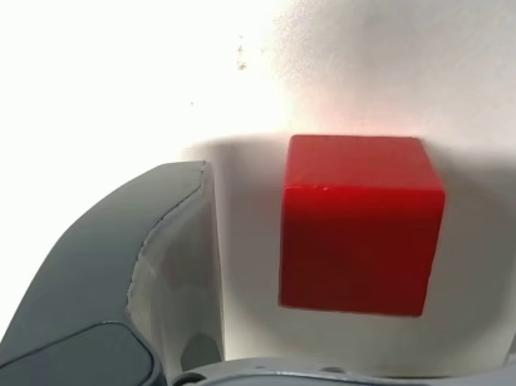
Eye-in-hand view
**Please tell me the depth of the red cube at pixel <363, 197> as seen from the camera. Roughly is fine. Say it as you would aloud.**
Twelve centimetres.

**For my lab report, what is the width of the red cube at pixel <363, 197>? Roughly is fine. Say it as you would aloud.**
Four centimetres.

